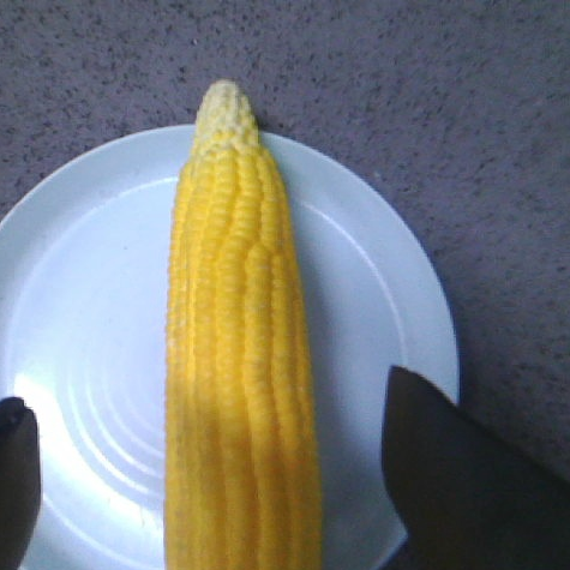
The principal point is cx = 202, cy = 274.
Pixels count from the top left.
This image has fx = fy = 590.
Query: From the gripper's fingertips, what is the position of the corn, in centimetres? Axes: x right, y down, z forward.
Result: (0.9, 3.9, 5.9)
